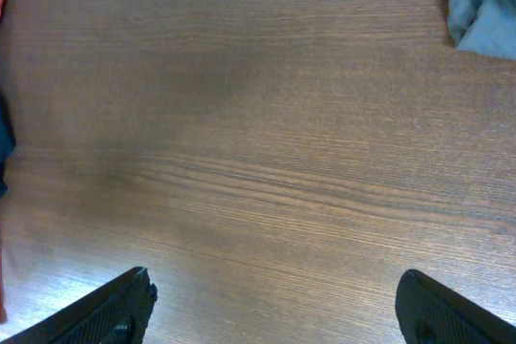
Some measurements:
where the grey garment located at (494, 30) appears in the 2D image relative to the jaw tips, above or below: Above.
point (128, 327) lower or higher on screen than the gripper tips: Lower.
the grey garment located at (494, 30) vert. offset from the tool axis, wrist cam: Up: 72 millimetres.
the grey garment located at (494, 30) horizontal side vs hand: Right.
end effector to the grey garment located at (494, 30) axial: 212 millimetres.
